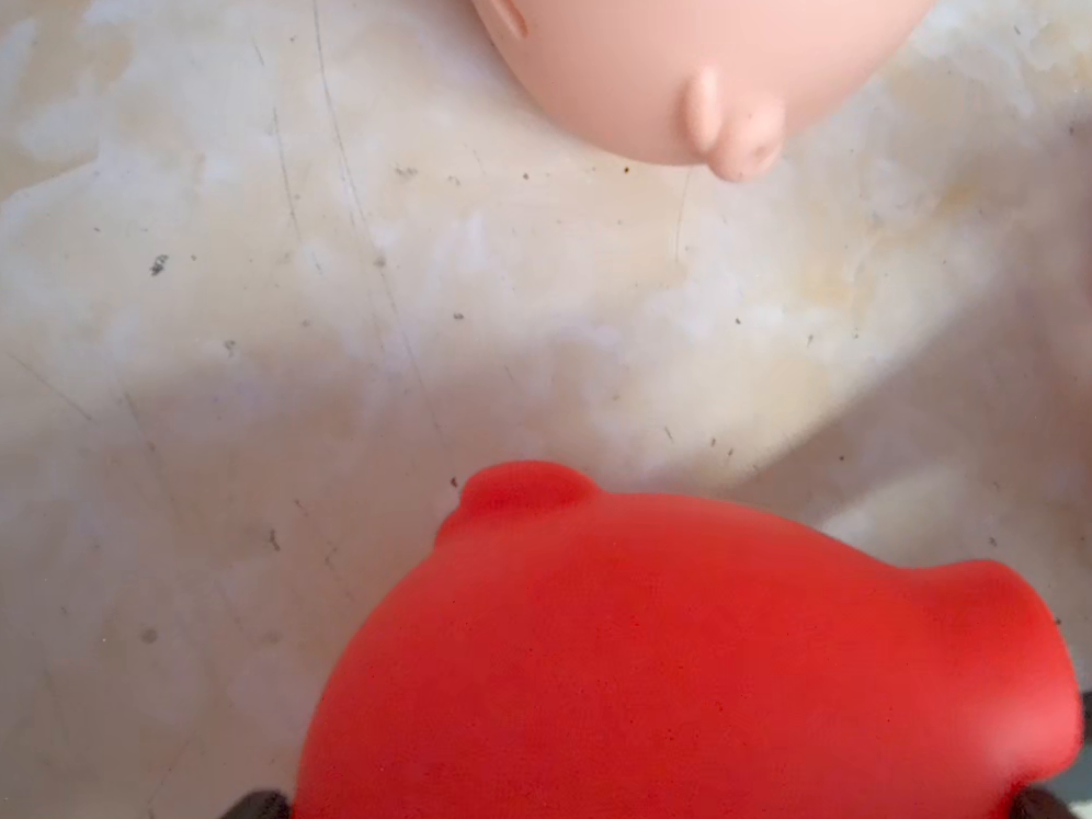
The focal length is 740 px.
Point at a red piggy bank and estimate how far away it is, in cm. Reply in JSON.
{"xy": [678, 742], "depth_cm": 7.6}
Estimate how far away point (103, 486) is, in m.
0.14
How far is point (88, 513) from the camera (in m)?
0.14
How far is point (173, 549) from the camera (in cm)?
14.1
